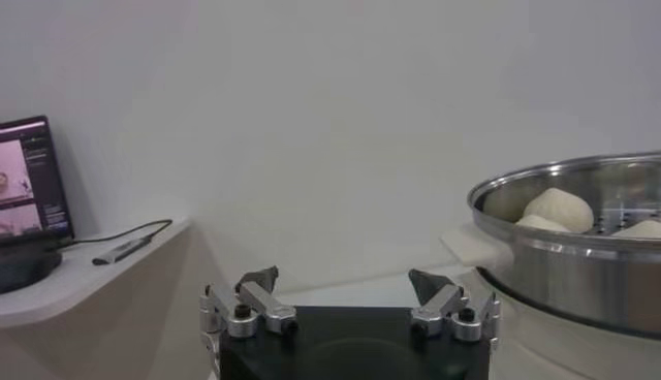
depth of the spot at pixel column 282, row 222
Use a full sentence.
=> In this image, the depth of the spot at pixel column 282, row 222 is roughly 700 millimeters.
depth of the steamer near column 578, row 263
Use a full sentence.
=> In this image, the depth of the steamer near column 578, row 263 is roughly 254 millimeters.
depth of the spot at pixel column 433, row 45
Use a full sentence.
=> In this image, the depth of the spot at pixel column 433, row 45 is roughly 622 millimeters.
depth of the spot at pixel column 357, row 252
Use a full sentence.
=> In this image, the depth of the spot at pixel column 357, row 252 is roughly 705 millimeters.
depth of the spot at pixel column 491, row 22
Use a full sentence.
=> In this image, the depth of the spot at pixel column 491, row 22 is roughly 610 millimeters.
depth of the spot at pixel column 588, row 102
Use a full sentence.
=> In this image, the depth of the spot at pixel column 588, row 102 is roughly 626 millimeters.
